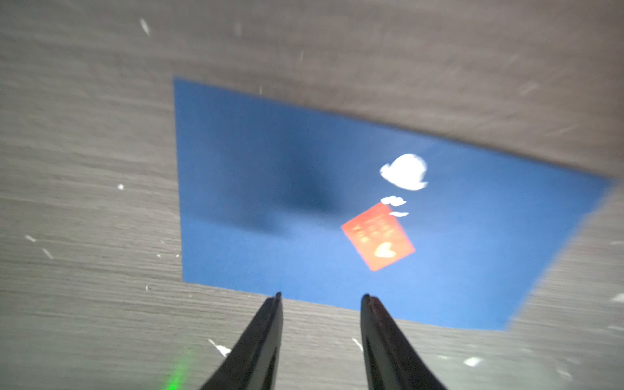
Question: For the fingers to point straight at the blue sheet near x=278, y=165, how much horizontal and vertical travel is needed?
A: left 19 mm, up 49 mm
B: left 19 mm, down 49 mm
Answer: A

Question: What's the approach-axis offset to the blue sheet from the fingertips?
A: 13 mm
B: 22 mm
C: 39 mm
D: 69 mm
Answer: C

